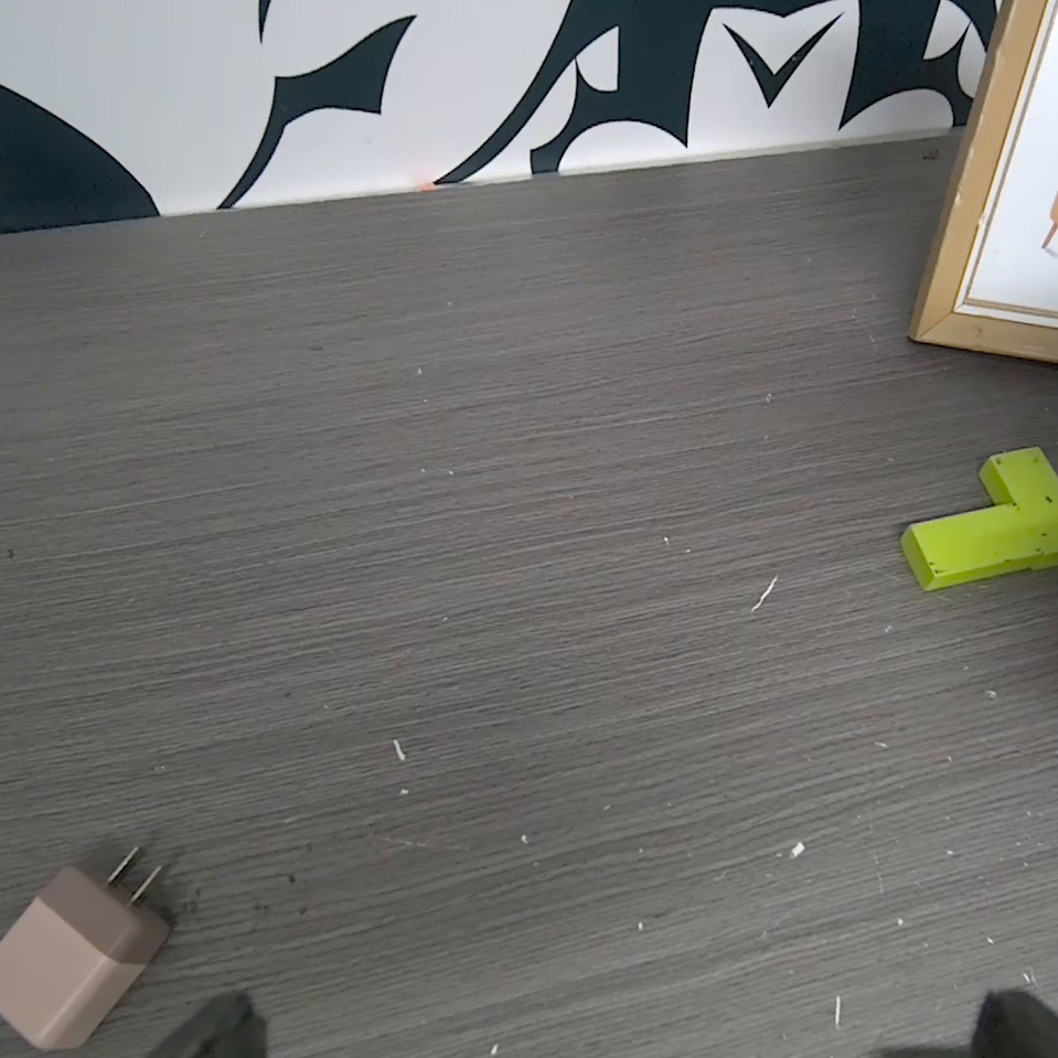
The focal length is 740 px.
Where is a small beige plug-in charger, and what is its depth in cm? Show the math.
Pixel: (83, 939)
Edge pixels: (32, 901), (131, 982)
Size in the image = sqrt((131 - 32)^2 + (982 - 901)^2) = 128 px
Real size: about 4.6 cm
Depth = focal length * real size / size in the image = 740 * 4.6 / 128 = 26.6 cm
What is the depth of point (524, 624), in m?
0.36
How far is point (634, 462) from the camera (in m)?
0.40
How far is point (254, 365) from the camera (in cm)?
43.7
